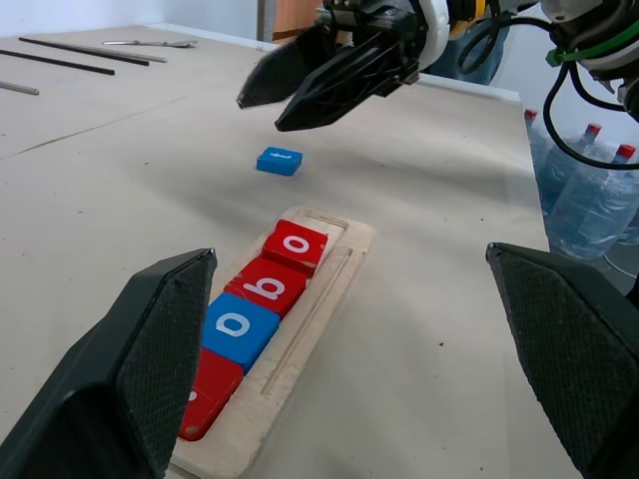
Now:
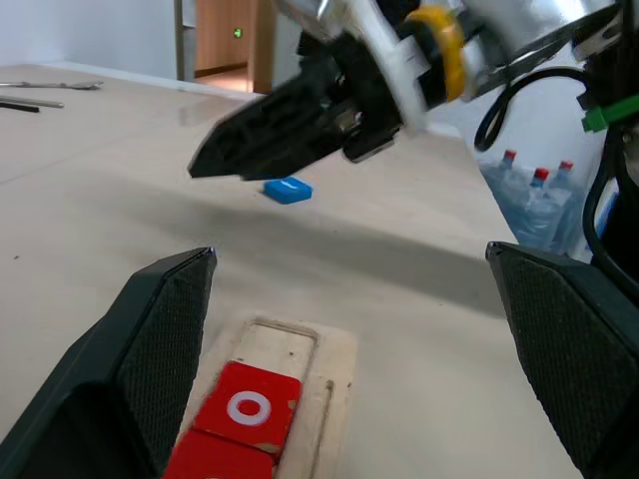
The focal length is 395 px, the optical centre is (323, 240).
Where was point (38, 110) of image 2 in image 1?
[148, 64]
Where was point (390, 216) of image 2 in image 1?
[428, 159]
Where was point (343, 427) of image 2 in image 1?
[355, 275]
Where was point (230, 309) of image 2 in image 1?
[287, 205]
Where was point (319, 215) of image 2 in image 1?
[366, 153]
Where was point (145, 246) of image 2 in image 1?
[230, 162]
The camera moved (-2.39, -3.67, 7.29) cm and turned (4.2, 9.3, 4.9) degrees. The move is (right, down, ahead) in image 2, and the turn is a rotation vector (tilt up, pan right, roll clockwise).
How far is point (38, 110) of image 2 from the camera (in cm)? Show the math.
Match in image 1: (148, 64)
Lens distortion: too large to triangulate
Depth by eye ~ 45.3 cm
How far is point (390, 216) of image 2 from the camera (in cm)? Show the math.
Match in image 1: (428, 159)
Lens distortion: small
Corrected for the turn = (428, 159) rotated by (-4.2, -9.3, -4.9) degrees = (355, 185)
Parallax in x = 355 - 390 = -35 px
Pixels from centre = 355 - 323 = 32 px
Depth = (focal length * move right - pixels from centre * move ahead) / parallax = (395 * (-2.39) - 32 * 7.29) / (-35) = (-944.05 - 233.28) / (-35) = -1177.33 / (-35) = 33.6 cm
